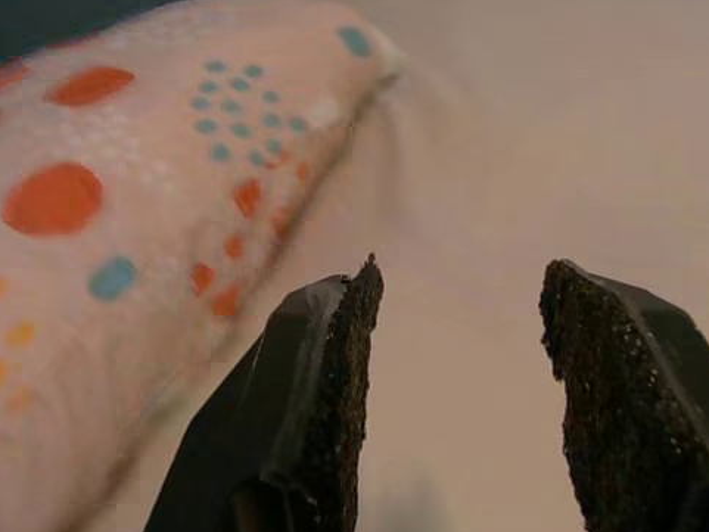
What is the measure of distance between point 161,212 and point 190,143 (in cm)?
6.2

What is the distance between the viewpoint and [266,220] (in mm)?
484

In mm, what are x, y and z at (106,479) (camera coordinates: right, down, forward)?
(-161, 139, 411)

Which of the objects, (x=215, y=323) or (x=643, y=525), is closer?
(x=643, y=525)

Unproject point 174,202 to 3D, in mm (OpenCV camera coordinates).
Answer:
(-125, -45, 427)

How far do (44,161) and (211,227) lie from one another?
4.66 inches

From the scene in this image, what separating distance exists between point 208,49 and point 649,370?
1.660ft

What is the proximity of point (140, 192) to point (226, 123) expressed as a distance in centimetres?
9.0

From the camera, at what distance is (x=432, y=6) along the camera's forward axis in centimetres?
81.6

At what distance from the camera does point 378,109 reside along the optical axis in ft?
2.20

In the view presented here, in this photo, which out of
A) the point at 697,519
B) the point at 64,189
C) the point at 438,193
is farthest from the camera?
the point at 438,193

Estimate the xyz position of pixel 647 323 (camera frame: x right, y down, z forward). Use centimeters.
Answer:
(3.7, 0.7, 7.4)

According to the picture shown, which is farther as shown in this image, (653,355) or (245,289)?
(245,289)

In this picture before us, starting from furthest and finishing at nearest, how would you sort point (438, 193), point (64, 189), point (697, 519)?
point (438, 193) > point (64, 189) > point (697, 519)

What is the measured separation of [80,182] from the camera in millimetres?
415

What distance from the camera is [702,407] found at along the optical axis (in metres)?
0.06

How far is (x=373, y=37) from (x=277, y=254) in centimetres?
26.6

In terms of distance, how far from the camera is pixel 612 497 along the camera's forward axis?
7.6 cm

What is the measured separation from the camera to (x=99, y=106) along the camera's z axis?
454 millimetres

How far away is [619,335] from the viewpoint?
0.252ft

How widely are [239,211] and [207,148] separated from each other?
0.05m

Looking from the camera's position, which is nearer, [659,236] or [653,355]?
[653,355]

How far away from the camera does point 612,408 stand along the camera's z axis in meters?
0.08
